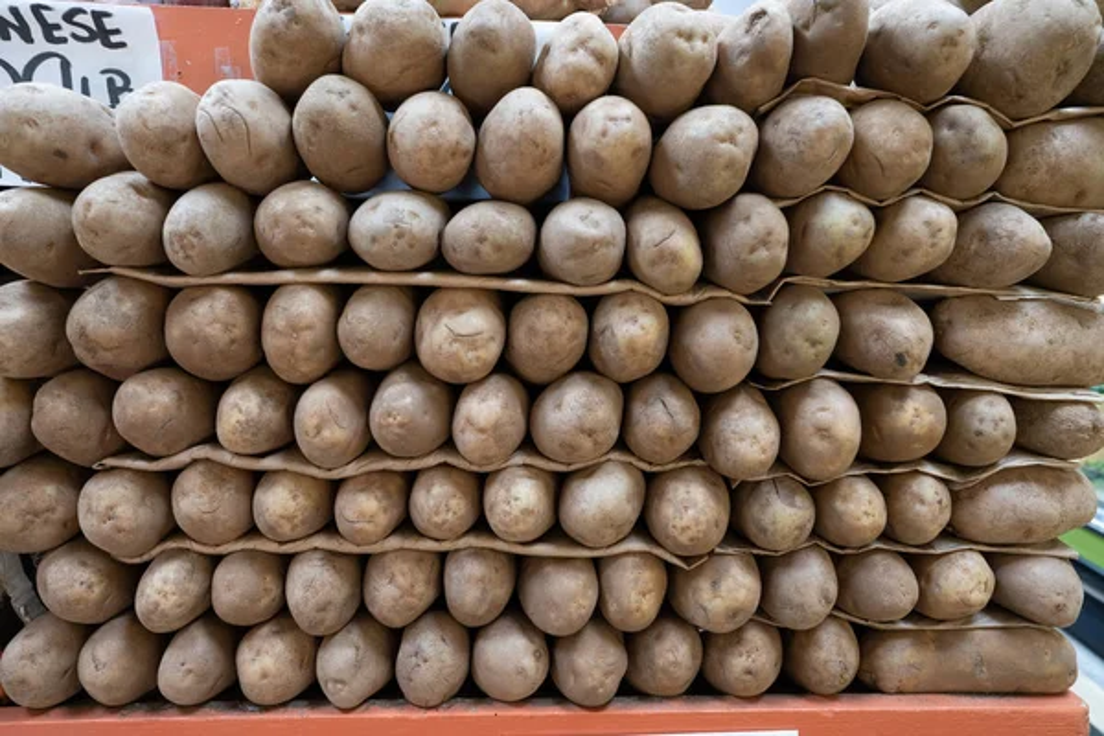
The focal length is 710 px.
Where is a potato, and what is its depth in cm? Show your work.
Location: (963, 657)
Edge pixels: (862, 661), (1075, 663)
Size in pixels = sqrt((1075 - 862)^2 + (663 - 661)^2) = 213 px
Real size ≈ 14.5 cm
Depth = focal length * real size / size in pixels = 710 * 14.5 / 213 = 48.3 cm
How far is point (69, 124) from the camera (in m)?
0.423
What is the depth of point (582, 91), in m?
0.421
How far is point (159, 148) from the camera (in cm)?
41.1
